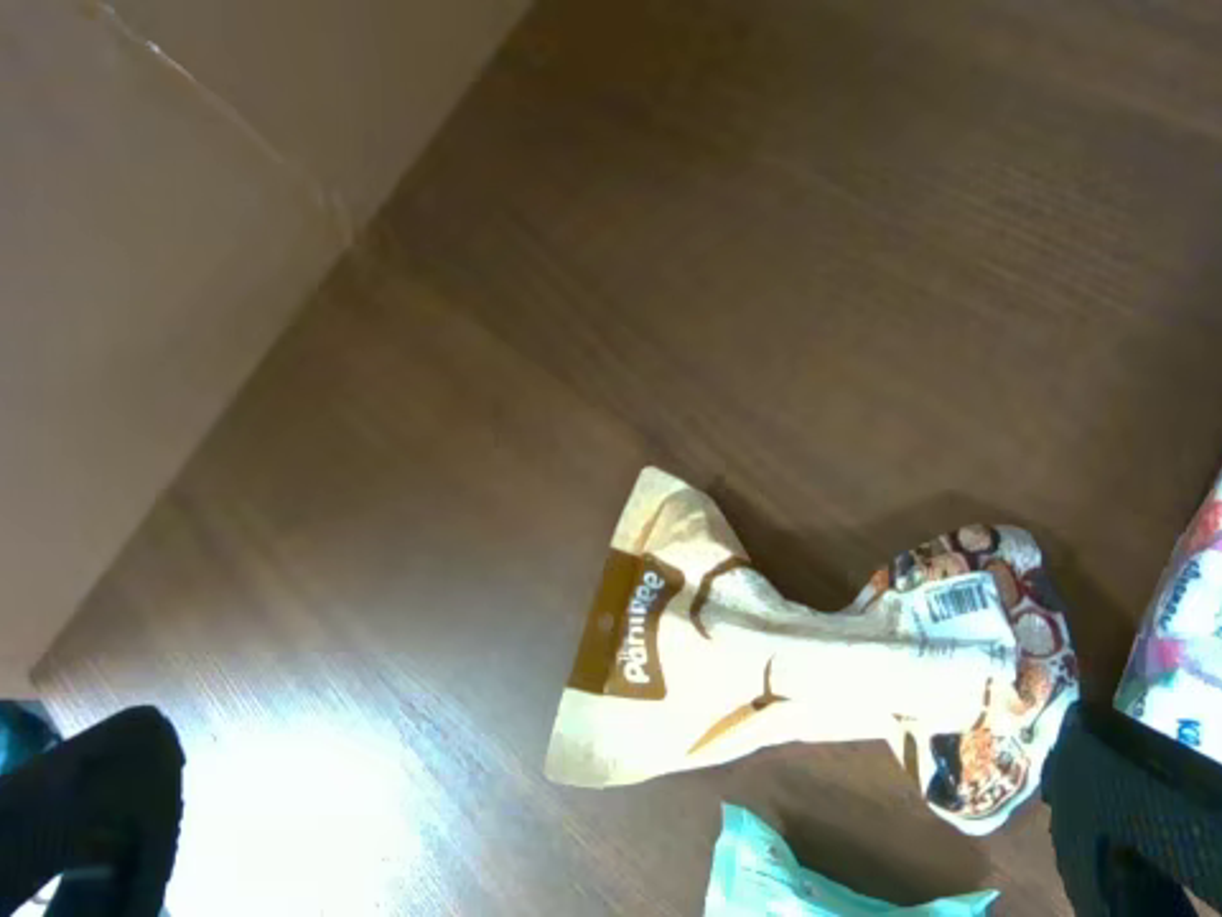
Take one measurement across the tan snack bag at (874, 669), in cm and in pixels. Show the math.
Real size ≈ 20.6 cm
Edge pixels: (589, 623), (1069, 701)
Apparent size = sqrt((1069 - 589)^2 + (701 - 623)^2) = 486 px
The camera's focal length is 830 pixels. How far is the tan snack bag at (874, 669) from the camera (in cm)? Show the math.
Distance = focal length * real size / apparent size = 830 * 20.6 / 486 = 35.2 cm
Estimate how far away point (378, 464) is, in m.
0.51
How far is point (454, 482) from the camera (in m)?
0.49
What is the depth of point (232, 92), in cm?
46.8
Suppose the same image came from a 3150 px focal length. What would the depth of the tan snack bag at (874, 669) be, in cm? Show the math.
Distance = focal length * real size / apparent size = 3150 * 20.6 / 486 = 133.5 cm
